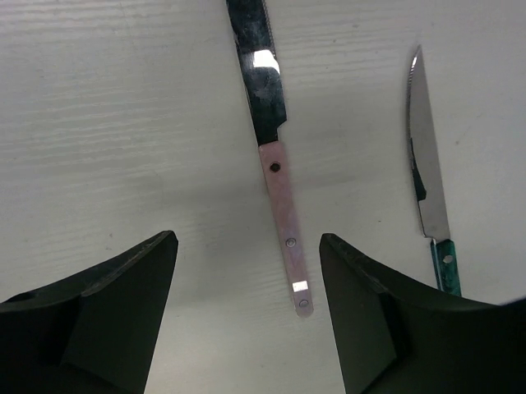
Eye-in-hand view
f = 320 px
<question>Along the gripper's pointing direction, would the black serrated knife at (252,36) lie beyond a 1 inch advance? Write 1 for yes and 0 for no.</question>
<answer>1</answer>
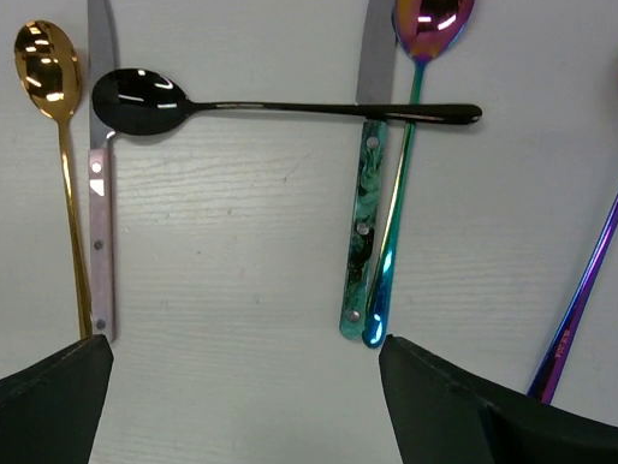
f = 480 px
<question>Along the gripper's pointing direction, would the black spoon at (135,101) lie beyond a 10 inches advance? Write 1 for yes and 0 for no.</question>
<answer>0</answer>
